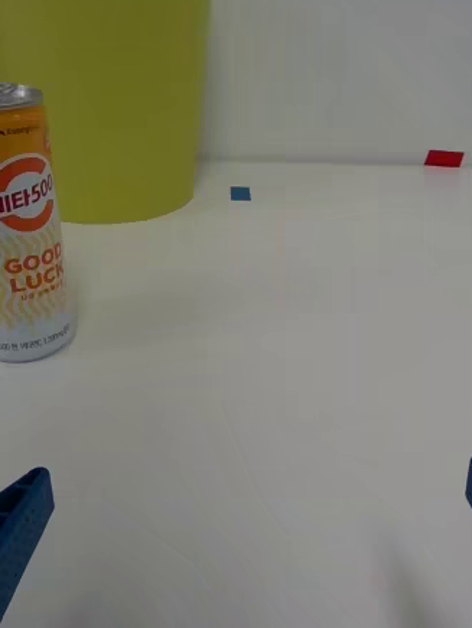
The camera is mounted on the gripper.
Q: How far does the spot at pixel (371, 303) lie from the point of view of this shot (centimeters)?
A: 37.3 centimeters
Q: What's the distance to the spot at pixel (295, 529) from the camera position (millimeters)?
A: 219 millimeters
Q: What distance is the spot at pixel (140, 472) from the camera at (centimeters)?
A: 24.1 centimeters
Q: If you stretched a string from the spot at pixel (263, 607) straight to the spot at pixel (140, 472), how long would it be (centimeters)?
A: 7.8 centimeters
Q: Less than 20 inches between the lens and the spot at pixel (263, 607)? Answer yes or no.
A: yes
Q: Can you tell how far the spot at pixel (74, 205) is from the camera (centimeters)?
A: 46.2 centimeters
